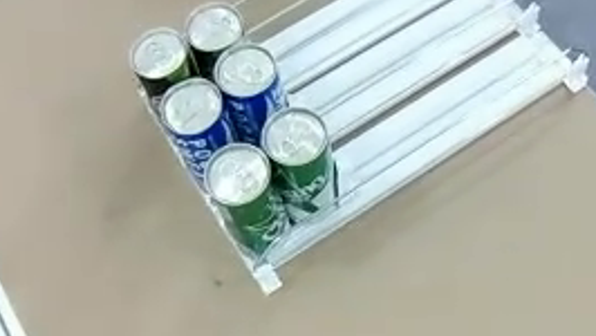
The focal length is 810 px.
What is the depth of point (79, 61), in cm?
83.9
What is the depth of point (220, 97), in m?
0.64
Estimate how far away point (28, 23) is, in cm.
86.5
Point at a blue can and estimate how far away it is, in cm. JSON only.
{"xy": [249, 84], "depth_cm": 64.8}
